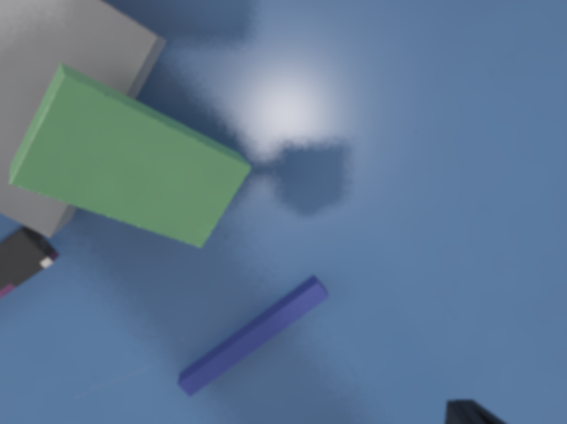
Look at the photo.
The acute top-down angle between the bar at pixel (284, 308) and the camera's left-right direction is 37 degrees.
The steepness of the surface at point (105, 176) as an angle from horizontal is 25 degrees.
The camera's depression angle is 72 degrees.
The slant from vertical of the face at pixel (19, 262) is 90 degrees.
